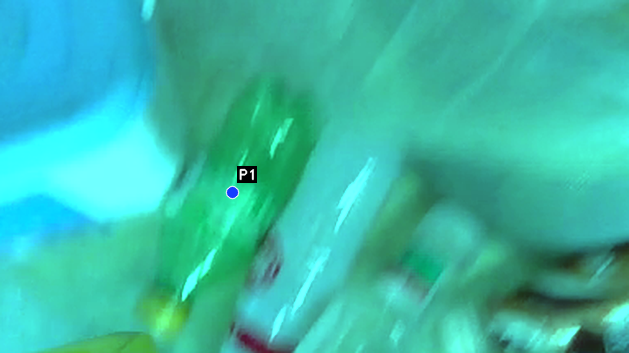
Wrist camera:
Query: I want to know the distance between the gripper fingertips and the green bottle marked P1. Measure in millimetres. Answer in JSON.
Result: {"value_mm": 287}
